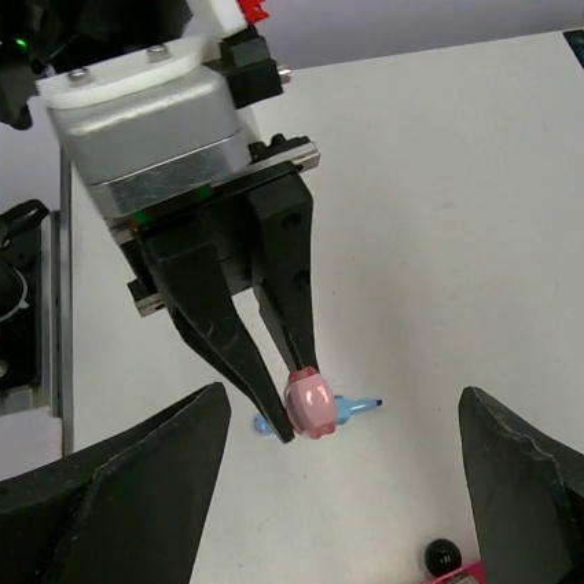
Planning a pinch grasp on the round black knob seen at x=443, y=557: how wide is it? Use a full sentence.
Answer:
The true width of the round black knob seen at x=443, y=557 is 2.8 centimeters.
